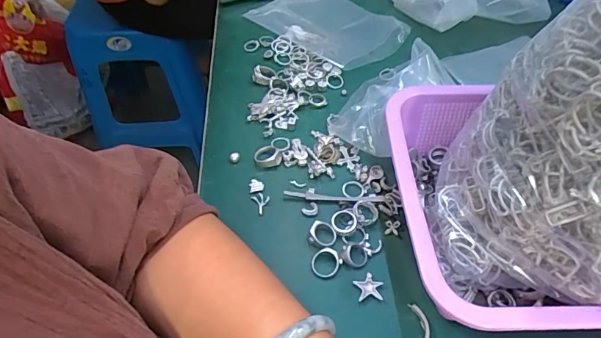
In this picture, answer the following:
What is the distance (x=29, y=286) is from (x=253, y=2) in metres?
0.526

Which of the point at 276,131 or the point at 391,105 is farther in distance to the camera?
the point at 276,131

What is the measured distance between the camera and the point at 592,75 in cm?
20.4

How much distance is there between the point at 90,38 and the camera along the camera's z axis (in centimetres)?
100.3

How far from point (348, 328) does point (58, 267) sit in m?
0.222

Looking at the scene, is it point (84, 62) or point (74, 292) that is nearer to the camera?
point (74, 292)

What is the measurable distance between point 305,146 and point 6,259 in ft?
0.985

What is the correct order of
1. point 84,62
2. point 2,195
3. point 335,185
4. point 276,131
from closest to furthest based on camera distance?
point 2,195, point 335,185, point 276,131, point 84,62

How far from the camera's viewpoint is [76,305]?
0.209 metres

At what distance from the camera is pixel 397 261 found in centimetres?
37.0

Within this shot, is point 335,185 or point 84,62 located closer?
point 335,185

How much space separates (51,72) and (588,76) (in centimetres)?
154.7

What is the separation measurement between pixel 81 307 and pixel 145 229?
0.070 m

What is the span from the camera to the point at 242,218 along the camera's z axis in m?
0.396

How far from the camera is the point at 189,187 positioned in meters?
0.335

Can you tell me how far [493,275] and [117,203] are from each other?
266 mm

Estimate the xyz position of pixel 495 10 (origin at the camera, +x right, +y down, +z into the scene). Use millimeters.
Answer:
(252, -205, 545)

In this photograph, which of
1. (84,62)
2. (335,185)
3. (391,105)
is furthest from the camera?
(84,62)

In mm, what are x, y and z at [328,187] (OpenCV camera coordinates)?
(28, 18, 418)

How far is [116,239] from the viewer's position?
10.03 inches

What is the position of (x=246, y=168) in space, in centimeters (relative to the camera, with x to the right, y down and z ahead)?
(-5.5, 0.0, 42.9)

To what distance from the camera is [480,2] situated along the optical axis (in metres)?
0.524

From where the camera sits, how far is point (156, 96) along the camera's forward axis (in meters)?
1.391
